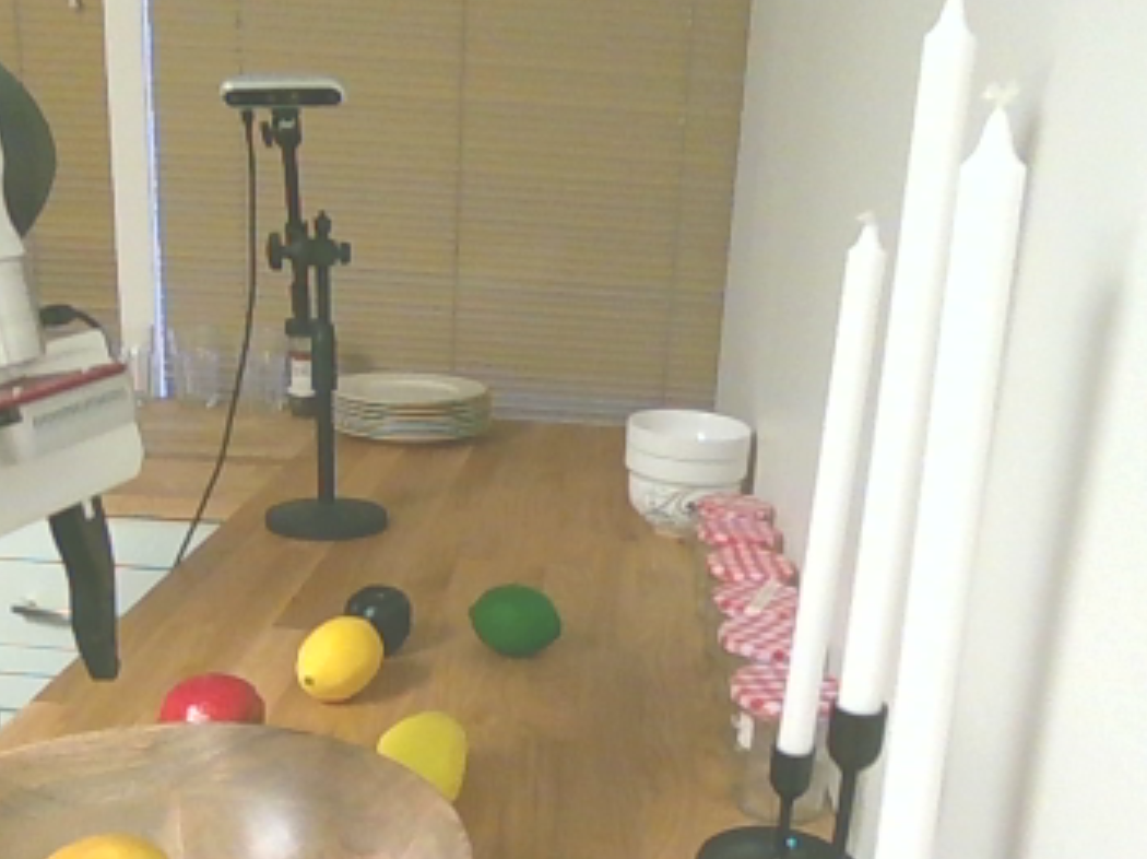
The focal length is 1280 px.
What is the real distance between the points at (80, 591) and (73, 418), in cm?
9.1
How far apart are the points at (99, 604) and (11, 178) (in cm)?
22.2
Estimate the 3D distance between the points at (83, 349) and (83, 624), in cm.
14.3
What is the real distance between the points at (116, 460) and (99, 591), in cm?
6.9
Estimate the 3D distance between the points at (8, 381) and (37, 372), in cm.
2.6
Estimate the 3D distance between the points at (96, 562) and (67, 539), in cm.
2.0
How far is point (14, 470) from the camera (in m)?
0.61
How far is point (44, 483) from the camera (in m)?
0.62
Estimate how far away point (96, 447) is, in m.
0.66
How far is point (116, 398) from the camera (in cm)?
66.7
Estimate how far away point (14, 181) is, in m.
0.65
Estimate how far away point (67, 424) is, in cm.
63.7
